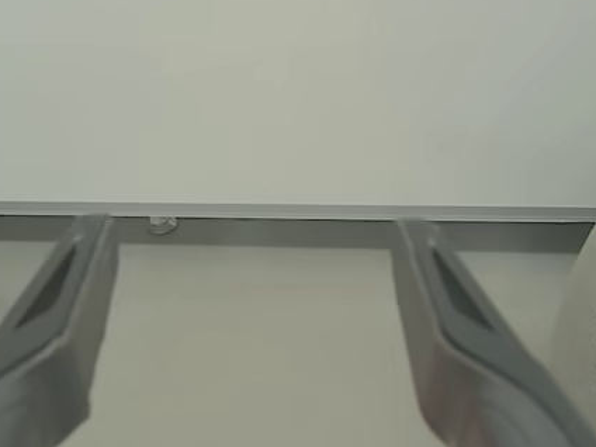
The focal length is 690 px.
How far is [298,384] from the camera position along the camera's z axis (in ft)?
2.226

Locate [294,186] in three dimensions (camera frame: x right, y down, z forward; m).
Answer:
(-0.004, -0.040, 0.750)

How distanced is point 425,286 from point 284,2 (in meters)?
0.563

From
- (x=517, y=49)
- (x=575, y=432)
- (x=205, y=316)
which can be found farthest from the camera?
(x=205, y=316)

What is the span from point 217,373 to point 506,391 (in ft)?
2.074

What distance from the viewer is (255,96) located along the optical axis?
26.85 inches

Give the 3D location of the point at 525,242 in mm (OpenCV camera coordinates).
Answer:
(258, 21, 821)

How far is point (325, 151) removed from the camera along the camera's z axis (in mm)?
717

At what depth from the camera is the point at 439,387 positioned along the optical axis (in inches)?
3.49

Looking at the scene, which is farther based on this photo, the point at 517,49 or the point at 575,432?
the point at 517,49

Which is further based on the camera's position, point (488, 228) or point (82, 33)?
point (488, 228)

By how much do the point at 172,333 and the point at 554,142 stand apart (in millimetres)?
431

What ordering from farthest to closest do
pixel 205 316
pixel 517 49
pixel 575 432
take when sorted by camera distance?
pixel 205 316, pixel 517 49, pixel 575 432

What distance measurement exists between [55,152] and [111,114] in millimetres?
91

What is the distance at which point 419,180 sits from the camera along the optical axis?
0.732m

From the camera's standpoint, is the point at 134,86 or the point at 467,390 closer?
the point at 467,390

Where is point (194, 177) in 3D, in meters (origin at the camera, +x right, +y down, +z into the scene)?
(-0.114, -0.050, 0.753)

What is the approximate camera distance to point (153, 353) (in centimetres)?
71.4

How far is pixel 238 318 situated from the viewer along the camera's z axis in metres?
0.747

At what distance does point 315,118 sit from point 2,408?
0.635m

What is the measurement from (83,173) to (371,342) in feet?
1.196

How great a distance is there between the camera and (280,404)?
2.168 ft

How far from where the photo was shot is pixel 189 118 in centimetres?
70.5
